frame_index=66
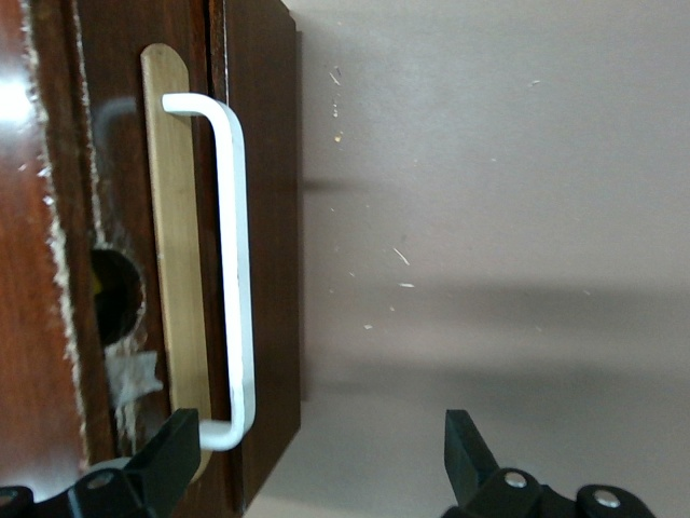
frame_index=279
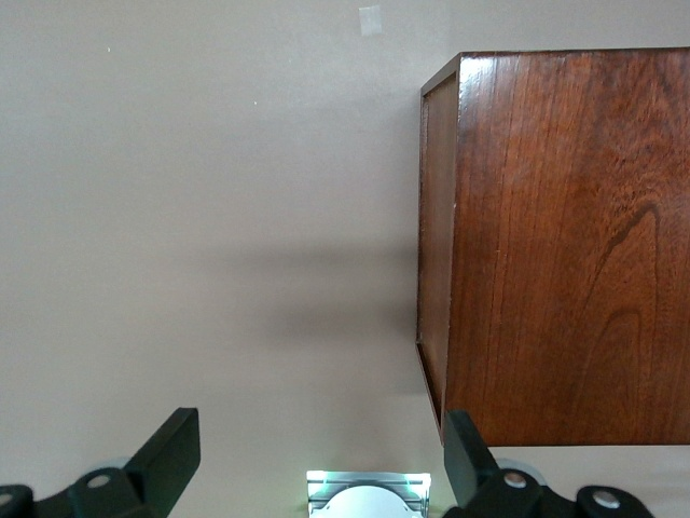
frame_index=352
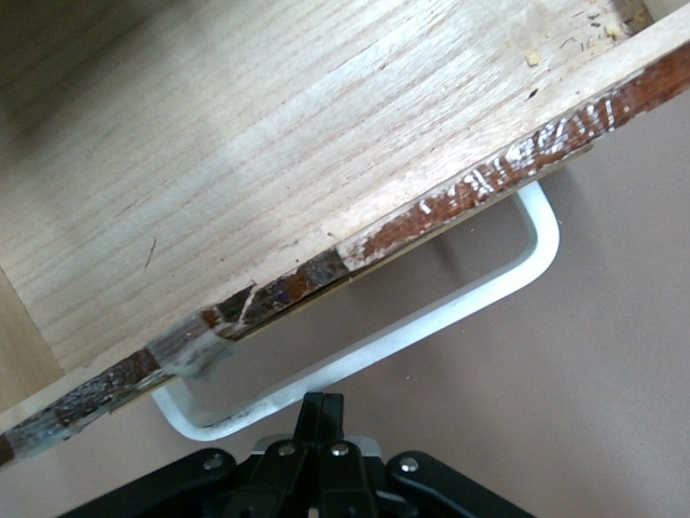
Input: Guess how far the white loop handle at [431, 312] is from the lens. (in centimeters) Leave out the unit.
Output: 15.1
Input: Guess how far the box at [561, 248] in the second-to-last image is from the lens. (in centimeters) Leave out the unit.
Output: 34.2
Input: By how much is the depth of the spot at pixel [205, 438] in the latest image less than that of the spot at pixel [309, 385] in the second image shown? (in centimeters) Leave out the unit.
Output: 45.1
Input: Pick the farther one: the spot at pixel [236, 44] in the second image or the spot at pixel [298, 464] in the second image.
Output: spot at pixel [298, 464] in the second image
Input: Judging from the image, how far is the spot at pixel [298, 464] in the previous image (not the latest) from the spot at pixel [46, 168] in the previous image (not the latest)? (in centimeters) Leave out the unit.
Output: 55.5
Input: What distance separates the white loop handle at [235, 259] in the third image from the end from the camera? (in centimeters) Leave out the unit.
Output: 18.4
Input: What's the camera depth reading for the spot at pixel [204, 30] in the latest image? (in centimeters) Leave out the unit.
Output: 18.3
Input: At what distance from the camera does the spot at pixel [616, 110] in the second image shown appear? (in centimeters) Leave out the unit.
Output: 31.2
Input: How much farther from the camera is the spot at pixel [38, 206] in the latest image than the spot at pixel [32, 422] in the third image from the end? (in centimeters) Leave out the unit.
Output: 5.0
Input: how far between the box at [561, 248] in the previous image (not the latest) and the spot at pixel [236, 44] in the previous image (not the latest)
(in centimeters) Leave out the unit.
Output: 42.6
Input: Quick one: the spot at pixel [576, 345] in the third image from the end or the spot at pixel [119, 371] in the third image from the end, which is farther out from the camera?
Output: spot at pixel [576, 345] in the third image from the end
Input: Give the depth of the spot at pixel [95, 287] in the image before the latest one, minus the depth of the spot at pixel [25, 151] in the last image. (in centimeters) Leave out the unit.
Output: 38.0
